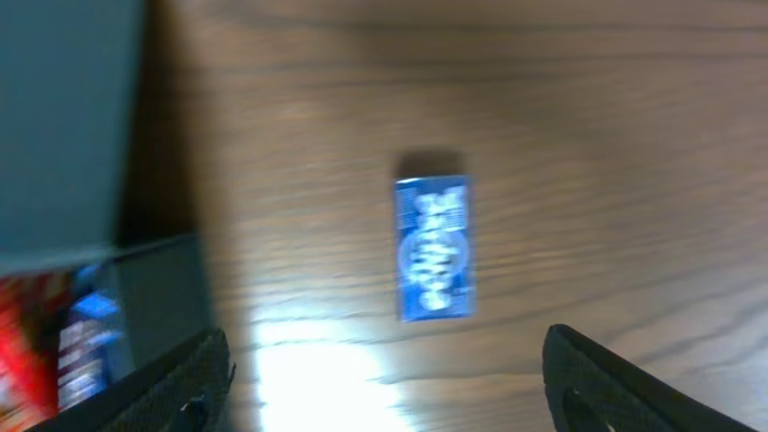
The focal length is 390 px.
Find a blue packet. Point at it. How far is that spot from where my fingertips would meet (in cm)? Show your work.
Where the fingertips would meet: pixel (379, 357), depth: about 9.5 cm
Blue packet: pixel (432, 249), depth: about 20.7 cm
Forward = object depth - fingertip depth = 20.7 - 9.5 = 11.2 cm
Right of the fingertips: about 2.8 cm
Down from the fingertips: about -1.6 cm
Total distance = sqrt(forward^2 + right^2 + down^2) = sqrt(11.2^2 + 2.8^2 + (-1.6)^2) = 11.7 cm
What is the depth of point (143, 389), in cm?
6.5
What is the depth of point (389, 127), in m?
0.223
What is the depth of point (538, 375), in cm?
24.0
